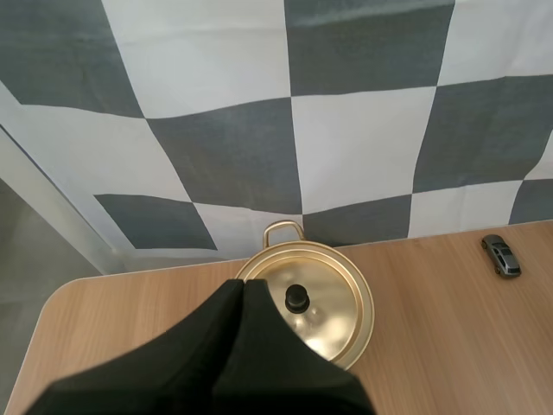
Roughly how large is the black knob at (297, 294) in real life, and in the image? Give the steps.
True span ≈ 3.2 cm
Edge pixels: (297, 284), (297, 313)
Apparent span = 313 − 284 = 29 px
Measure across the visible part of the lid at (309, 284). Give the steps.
True span ≈ 17.3 cm
Edge pixels: (263, 240), (368, 341)
Apparent span = √((368 − 263)² + (341 − 240)²) = 146 px
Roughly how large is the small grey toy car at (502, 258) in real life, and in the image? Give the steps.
True span ≈ 6.5 cm
Edge pixels: (489, 235), (512, 276)
Apparent span = √((512 − 489)² + (276 − 235)²) = 47 px
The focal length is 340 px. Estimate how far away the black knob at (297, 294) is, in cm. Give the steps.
Distance from the camera = focal length × true span / apparent span = 340 × 3.2 / 29 = 37.5 cm
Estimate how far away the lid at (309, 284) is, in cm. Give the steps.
Distance from the camera = focal length × true span / apparent span = 340 × 17.3 / 146 = 40.3 cm
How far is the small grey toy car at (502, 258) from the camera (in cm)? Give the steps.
Distance from the camera = focal length × true span / apparent span = 340 × 6.5 / 47 = 47.0 cm
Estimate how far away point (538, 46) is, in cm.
34.0
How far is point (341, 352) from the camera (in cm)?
35.4
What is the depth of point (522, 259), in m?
0.475
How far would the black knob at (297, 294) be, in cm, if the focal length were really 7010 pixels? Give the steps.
Distance from the camera = focal length × true span / apparent span = 7010 × 3.2 / 29 = 773.5 cm
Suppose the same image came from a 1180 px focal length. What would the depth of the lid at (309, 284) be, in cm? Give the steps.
Distance from the camera = focal length × true span / apparent span = 1180 × 17.3 / 146 = 139.8 cm
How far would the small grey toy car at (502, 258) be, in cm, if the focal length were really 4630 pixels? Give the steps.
Distance from the camera = focal length × true span / apparent span = 4630 × 6.5 / 47 = 640.3 cm
